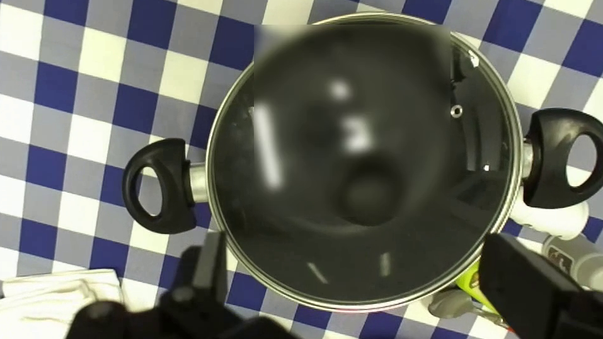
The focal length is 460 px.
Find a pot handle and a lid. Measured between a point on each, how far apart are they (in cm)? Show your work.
Pot handle: pixel (559, 124), depth: about 35.4 cm
Lid: pixel (363, 174), depth: about 32.9 cm
Offset in the image plane: about 16.0 cm
Depth offset = 35.4 - 32.9 = 2.5 cm
Straight-line distance = sqrt(offset in the image plane^2 + depth offset^2) = sqrt(16.0^2 + 2.5^2) = 16.2 cm
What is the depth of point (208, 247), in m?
0.142
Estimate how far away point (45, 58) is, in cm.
45.5
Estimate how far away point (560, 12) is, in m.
0.424
